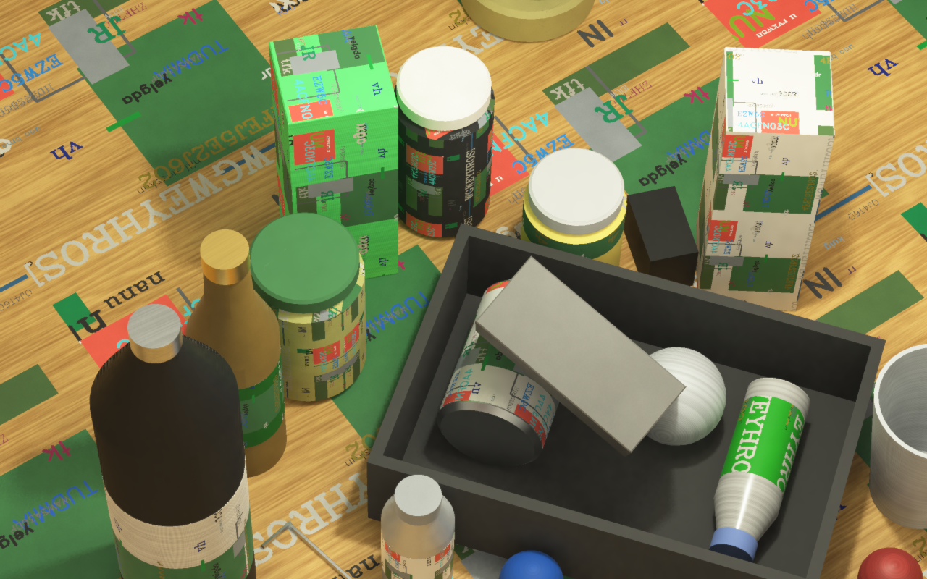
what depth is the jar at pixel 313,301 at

I'd say 5.8 feet.

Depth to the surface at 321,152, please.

Close to 5.8 feet.

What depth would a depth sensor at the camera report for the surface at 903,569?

5.7 feet from the camera.

